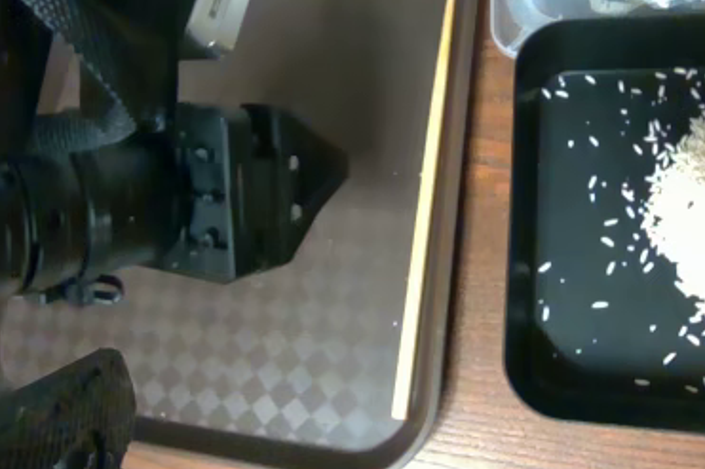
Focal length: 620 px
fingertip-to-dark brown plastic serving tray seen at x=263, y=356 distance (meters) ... 0.265
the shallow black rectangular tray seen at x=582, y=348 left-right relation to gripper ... right
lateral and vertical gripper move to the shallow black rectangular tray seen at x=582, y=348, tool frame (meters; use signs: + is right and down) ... 0.074, 0.125
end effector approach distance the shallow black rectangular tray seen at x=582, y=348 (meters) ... 0.167
